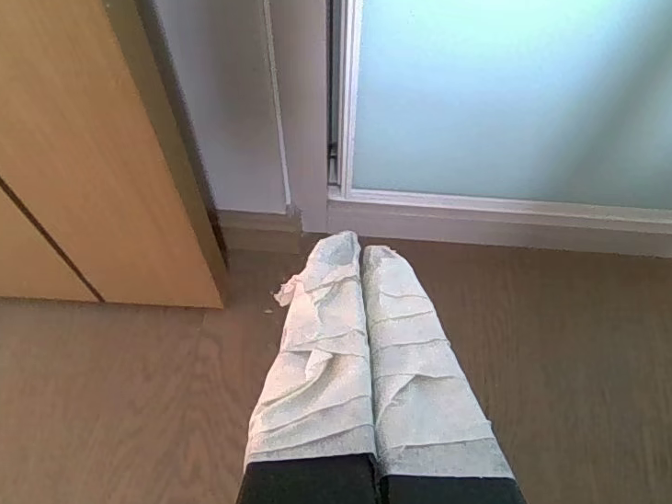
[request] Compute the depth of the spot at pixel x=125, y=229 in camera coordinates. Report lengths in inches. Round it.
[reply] The spot at pixel x=125, y=229 sits about 22 inches away.
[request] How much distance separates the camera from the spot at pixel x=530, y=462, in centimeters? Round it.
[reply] Its depth is about 66 centimeters.
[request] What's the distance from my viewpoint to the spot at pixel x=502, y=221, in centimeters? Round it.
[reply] Close to 75 centimeters.
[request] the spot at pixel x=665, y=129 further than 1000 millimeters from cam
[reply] nope
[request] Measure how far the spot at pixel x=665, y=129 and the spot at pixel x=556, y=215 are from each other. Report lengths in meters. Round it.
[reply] The distance is about 0.16 meters.
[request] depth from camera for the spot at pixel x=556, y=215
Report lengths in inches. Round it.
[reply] Looks like 29 inches.
